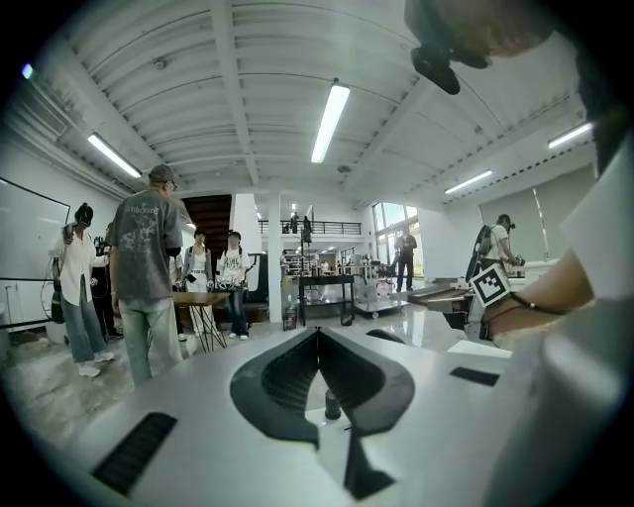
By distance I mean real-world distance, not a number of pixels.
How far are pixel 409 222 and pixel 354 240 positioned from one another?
2160 millimetres

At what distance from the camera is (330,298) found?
3040mm

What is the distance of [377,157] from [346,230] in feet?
10.637

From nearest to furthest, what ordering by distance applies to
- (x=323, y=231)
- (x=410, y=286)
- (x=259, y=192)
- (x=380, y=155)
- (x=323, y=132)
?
(x=323, y=132) < (x=380, y=155) < (x=259, y=192) < (x=410, y=286) < (x=323, y=231)

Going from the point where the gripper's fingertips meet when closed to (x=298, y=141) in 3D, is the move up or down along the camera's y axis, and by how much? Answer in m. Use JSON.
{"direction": "up", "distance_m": 1.827}

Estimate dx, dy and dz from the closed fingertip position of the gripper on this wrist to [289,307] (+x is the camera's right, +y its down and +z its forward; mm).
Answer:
(-507, 973, 2655)

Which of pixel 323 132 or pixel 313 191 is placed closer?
pixel 323 132

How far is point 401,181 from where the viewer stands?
10.254ft

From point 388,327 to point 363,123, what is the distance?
3.141 metres

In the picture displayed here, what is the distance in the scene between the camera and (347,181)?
3086 millimetres

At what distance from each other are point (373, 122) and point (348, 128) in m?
0.373

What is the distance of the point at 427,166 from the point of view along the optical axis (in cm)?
243.2

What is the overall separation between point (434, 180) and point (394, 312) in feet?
10.468

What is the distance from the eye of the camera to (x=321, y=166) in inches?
106.81

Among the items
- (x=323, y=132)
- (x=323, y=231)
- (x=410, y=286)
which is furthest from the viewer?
(x=323, y=231)

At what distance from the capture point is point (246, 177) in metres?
2.842

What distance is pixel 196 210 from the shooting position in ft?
10.902

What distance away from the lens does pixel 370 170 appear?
2795 mm

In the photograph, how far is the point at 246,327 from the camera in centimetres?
203.8

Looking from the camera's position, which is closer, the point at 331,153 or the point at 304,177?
the point at 331,153

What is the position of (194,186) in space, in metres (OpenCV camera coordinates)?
(-2.650, -1.483, 2.595)

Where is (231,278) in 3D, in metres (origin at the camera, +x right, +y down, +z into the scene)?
(-1.258, 0.368, 2.050)

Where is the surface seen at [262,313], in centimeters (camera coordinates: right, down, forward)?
(-103.8, 114.9, 269.9)

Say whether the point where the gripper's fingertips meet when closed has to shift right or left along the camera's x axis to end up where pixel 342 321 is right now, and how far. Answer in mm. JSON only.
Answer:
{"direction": "right", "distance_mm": 464}

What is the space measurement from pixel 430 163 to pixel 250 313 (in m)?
4.642

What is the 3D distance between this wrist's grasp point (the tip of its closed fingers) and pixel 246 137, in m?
2.560
